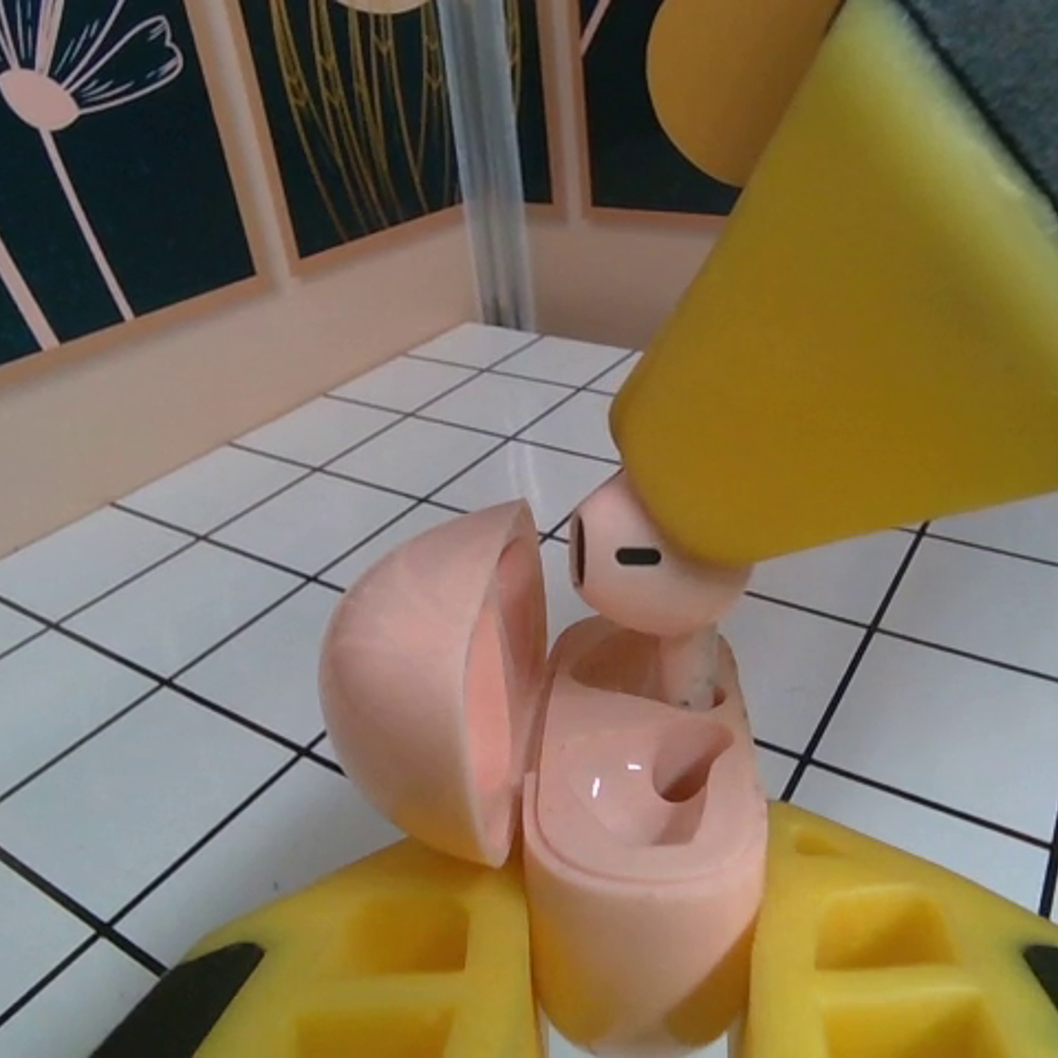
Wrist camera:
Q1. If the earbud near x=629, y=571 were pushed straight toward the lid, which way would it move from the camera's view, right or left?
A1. left

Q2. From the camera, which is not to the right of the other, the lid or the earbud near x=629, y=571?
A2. the lid

